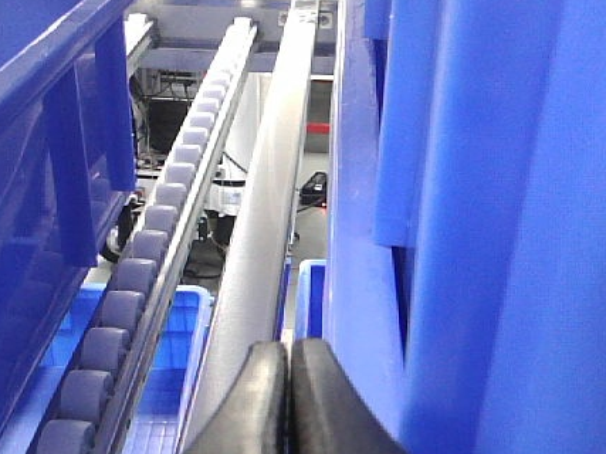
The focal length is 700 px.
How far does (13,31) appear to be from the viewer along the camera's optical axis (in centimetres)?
50.0

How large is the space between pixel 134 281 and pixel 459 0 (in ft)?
1.281

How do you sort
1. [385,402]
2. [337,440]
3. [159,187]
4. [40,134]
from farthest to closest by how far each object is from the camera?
[159,187], [40,134], [385,402], [337,440]

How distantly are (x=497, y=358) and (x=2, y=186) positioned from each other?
0.266 meters

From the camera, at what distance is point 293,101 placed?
0.697 metres

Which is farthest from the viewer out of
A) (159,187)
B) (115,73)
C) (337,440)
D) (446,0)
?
(159,187)

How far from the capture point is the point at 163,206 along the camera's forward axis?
0.554 metres

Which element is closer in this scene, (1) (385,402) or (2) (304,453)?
(2) (304,453)

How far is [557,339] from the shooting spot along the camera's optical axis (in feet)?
0.370

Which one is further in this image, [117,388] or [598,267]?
[117,388]

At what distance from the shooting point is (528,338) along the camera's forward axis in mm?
123

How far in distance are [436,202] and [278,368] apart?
0.150 ft

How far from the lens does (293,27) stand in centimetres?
90.1

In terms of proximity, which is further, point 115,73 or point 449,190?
point 115,73

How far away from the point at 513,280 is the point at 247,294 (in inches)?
11.96

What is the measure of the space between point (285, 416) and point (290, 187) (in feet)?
1.493

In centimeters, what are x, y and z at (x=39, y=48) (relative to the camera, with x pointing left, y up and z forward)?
(13.0, 8.8, 34.4)

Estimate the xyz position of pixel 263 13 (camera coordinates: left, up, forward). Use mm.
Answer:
(55, 294, 962)

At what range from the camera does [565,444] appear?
0.380ft

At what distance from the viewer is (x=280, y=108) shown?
684mm

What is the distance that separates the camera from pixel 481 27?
0.114 meters

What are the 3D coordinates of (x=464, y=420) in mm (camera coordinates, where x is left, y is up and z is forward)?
(-33, -39, 143)

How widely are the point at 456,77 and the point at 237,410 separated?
0.067 m
